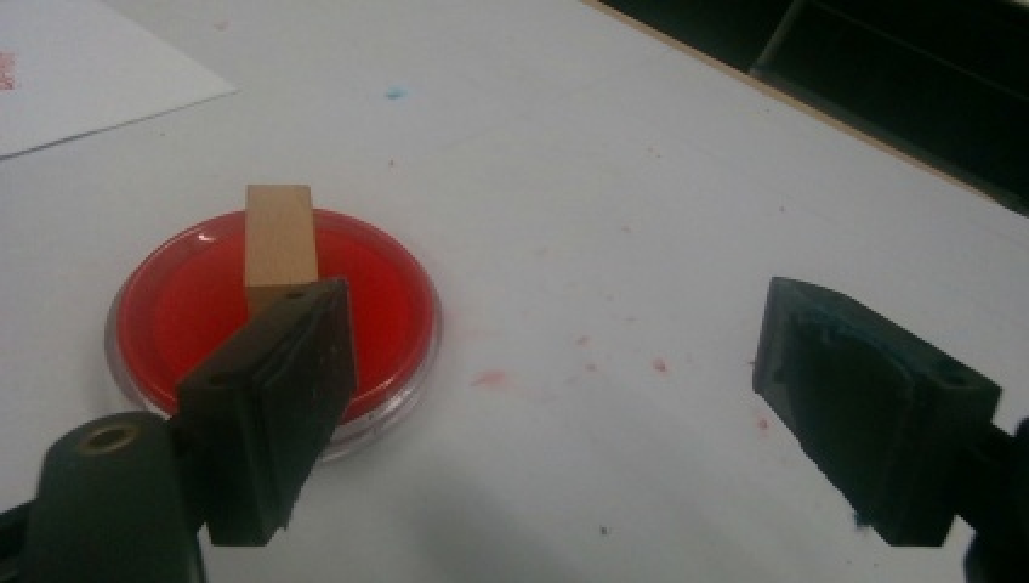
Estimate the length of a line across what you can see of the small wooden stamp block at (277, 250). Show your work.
Actual span ≈ 1.4 cm
Edge pixels: (246, 250), (314, 250)
Span in pixels = 314 - 246 = 68 px
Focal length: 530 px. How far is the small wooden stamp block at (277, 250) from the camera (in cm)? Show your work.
Depth = focal length · actual span / span in pixels = 530 · 1.4 / 68 = 10.9 cm
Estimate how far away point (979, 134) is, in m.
1.354
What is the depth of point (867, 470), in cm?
7.2
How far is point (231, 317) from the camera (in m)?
0.131
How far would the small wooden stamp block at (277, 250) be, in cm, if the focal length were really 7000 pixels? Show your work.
Depth = focal length · actual span / span in pixels = 7000 · 1.4 / 68 = 144.1 cm
